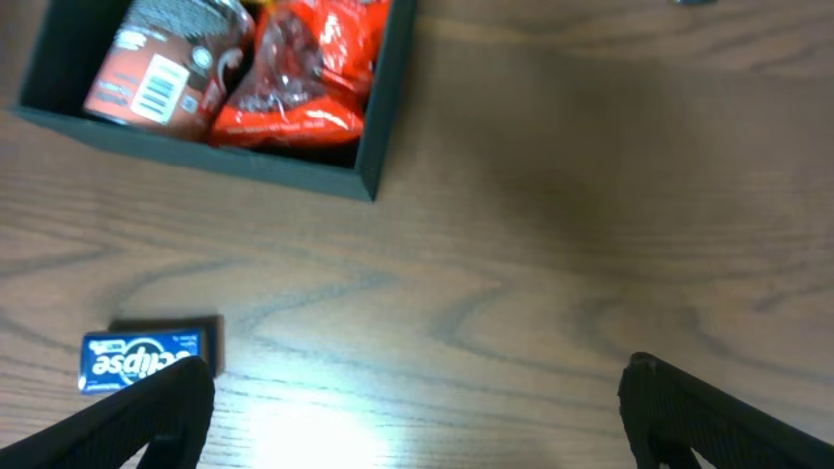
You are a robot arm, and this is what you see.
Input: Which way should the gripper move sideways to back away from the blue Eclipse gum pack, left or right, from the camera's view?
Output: right
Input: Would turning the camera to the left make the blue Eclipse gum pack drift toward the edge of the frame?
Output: no
